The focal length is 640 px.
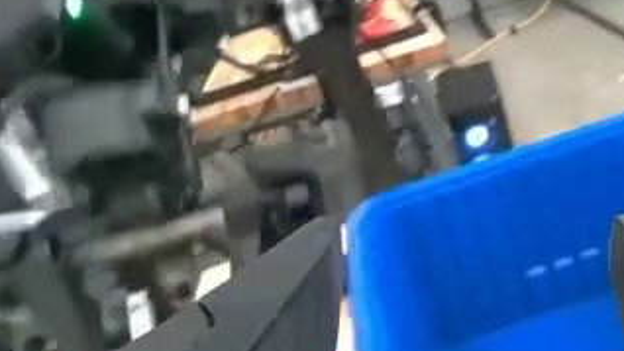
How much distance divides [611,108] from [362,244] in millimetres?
2699

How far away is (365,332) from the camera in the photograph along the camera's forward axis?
0.49 metres

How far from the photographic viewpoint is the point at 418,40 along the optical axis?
1.87 metres

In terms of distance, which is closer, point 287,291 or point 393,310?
point 287,291

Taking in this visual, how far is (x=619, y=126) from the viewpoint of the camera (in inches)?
24.46

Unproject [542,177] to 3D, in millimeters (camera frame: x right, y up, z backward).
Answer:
(241, -3, -641)

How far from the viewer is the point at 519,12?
4637 millimetres

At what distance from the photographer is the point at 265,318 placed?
71 millimetres

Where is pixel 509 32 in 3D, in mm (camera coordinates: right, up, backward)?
(1422, 1034, -4404)

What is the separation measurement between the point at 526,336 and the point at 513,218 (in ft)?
0.46

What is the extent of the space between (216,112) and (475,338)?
52.69 inches

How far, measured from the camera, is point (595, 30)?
385.1cm

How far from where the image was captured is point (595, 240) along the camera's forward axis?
671 mm

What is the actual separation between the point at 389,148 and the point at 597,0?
4253mm

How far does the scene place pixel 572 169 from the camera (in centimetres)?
63.6

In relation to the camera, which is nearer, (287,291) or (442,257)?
(287,291)

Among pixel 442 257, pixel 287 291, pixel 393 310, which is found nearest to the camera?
pixel 287 291

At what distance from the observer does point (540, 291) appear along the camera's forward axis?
69.8cm

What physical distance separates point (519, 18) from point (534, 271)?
4.28 metres

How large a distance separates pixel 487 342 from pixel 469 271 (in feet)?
0.29

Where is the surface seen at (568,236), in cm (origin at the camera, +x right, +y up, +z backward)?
(28.0, -6.8, -67.0)

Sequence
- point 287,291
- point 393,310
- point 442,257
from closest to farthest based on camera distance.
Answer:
point 287,291 < point 393,310 < point 442,257
